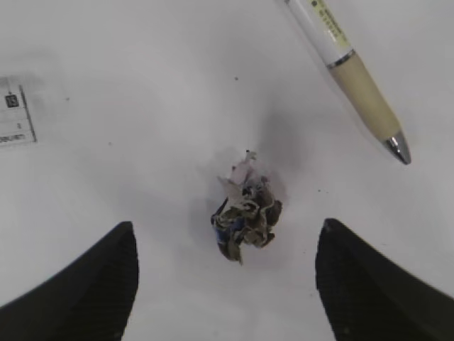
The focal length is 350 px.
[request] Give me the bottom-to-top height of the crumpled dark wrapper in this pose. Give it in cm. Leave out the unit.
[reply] 2.5
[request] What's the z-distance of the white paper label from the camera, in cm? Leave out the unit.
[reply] 14.8
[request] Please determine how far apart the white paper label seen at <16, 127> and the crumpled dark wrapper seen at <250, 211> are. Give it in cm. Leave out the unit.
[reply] 10.5
